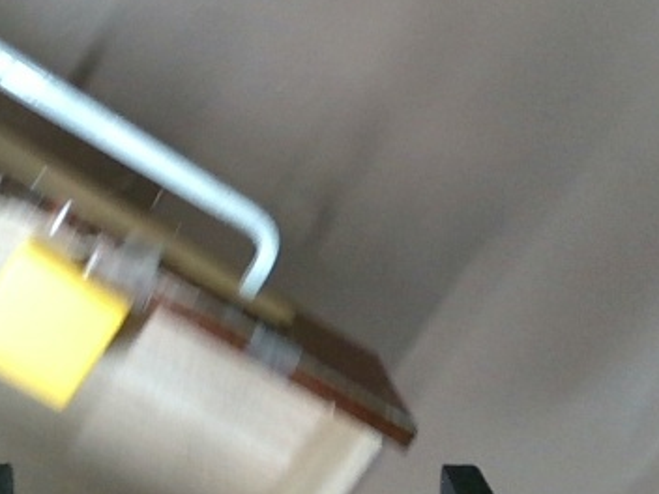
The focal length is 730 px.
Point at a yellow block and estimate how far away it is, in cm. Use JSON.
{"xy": [43, 320], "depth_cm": 28.8}
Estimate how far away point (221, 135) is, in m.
0.442
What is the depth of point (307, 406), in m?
0.352
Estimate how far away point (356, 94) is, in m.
0.439
